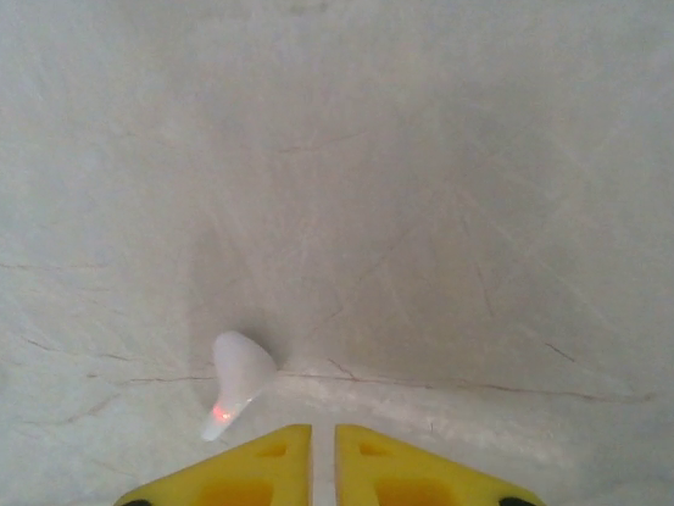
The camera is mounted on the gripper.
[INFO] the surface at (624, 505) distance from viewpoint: 0.104 metres
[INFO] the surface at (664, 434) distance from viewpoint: 0.099 metres
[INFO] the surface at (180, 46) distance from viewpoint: 0.104 metres
